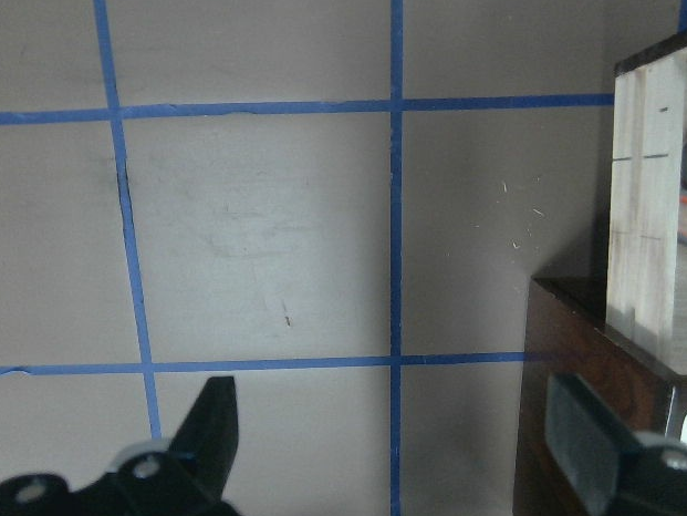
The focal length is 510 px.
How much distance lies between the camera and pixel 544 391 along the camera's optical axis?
0.412 metres

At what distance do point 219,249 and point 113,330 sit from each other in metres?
0.119

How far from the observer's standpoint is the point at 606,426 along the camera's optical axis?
0.106 metres

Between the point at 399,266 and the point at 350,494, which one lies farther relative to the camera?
the point at 350,494

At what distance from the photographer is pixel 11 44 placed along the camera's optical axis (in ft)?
1.260

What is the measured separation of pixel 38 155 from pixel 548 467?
475mm

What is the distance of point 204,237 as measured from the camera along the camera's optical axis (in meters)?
0.425

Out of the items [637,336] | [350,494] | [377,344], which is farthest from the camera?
[350,494]

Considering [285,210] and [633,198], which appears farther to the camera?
[285,210]

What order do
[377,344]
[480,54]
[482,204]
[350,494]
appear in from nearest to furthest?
[480,54] → [482,204] → [377,344] → [350,494]

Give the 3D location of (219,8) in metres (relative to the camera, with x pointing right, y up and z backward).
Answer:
(-0.092, 0.186, -0.381)

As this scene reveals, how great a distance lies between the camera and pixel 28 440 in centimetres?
47.2

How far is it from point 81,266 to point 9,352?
10.6cm

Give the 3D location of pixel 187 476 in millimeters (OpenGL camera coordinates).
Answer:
(-27, -38, -90)

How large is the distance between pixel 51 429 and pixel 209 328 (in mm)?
179

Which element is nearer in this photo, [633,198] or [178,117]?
[633,198]

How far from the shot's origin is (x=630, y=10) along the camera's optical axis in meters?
0.385

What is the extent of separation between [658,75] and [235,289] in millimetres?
335

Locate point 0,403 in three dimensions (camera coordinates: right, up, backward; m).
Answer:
(-0.307, -0.130, -0.461)

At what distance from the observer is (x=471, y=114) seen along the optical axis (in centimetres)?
40.2

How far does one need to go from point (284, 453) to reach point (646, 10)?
1.568 ft

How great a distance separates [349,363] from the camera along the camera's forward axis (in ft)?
1.492

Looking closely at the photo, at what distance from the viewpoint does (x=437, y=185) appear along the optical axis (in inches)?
16.36
